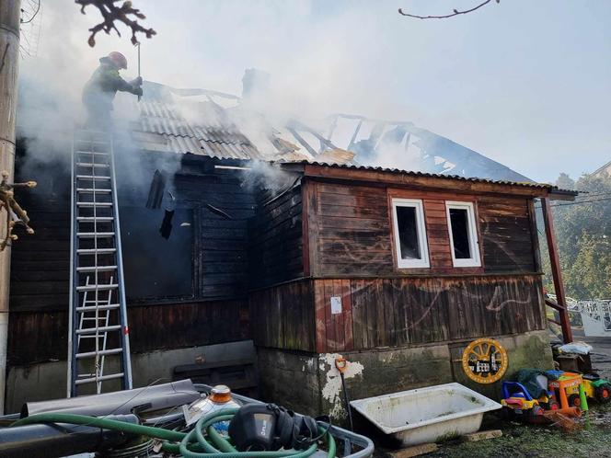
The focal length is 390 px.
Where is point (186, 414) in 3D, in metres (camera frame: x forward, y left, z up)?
(3.12, 0.96, -1.50)

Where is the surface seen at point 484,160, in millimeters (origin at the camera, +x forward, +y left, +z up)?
(22297, -10312, 3950)

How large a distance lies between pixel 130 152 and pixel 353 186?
462cm

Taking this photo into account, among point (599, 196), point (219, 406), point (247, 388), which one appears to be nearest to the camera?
point (219, 406)

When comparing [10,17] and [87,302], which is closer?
[10,17]

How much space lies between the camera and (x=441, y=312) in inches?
299

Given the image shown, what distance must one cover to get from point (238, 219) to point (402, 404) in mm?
5265

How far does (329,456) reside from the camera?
8.05 ft

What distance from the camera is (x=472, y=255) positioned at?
828 centimetres

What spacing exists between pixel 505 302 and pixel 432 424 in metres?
3.78

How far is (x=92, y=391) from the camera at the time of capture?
23.1 feet

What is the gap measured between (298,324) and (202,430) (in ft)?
13.9

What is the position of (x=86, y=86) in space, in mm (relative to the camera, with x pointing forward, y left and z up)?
(7973, 4502, 2929)

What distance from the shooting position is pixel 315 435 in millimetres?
2693

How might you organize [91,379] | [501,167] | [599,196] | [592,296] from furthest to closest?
[599,196] > [592,296] > [501,167] > [91,379]

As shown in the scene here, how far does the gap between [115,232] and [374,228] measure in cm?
451

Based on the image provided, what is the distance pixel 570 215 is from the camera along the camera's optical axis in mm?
33906

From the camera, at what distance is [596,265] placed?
1098 inches

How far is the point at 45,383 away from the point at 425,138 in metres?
20.0

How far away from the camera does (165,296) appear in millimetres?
8188

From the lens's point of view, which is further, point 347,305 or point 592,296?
point 592,296

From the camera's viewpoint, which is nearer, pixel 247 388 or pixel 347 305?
pixel 347 305

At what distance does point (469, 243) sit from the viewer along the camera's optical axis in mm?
8367
